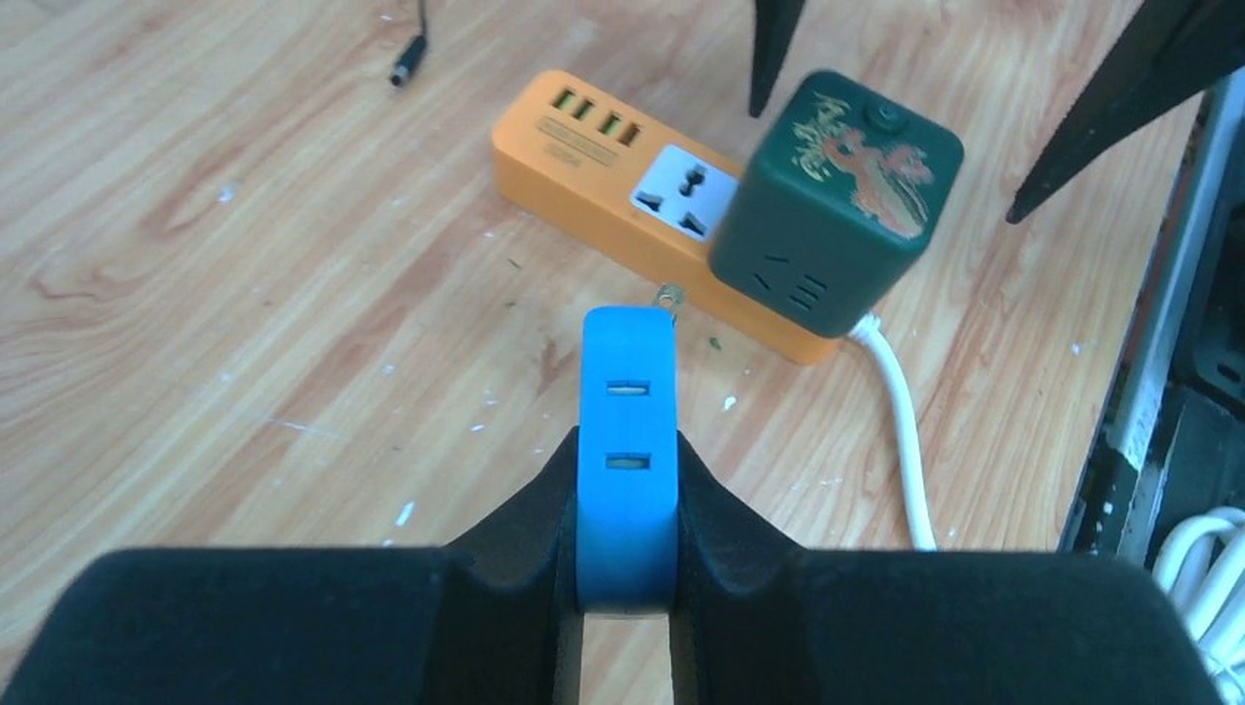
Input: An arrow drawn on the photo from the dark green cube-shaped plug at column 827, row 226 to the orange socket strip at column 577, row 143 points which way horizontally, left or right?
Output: left
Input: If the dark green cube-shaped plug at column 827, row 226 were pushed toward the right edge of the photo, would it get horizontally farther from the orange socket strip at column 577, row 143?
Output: yes
